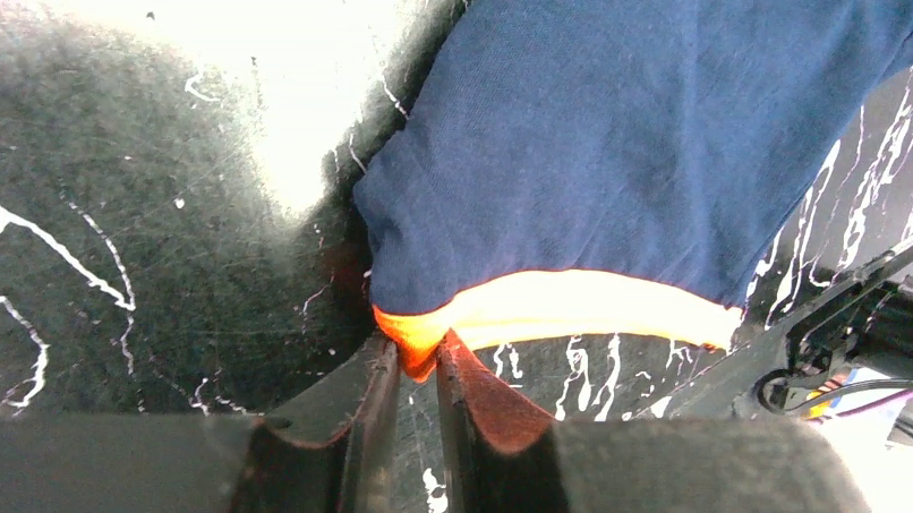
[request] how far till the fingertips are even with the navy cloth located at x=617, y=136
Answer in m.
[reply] Roughly 0.050 m.
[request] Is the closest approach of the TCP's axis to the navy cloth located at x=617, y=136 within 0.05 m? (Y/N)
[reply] N.
